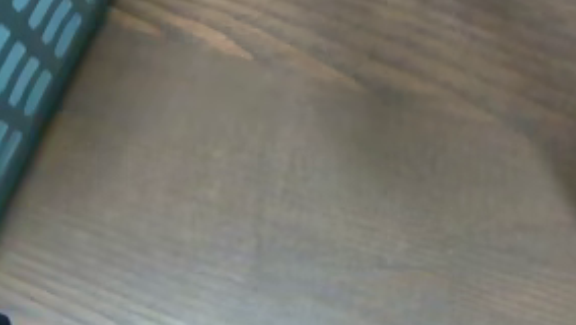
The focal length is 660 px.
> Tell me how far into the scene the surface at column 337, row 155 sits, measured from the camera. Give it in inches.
16.0 in.
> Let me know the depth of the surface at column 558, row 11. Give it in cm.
41.8 cm.
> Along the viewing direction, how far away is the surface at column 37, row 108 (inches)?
15.2 in.
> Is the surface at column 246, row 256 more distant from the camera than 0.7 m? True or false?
False.
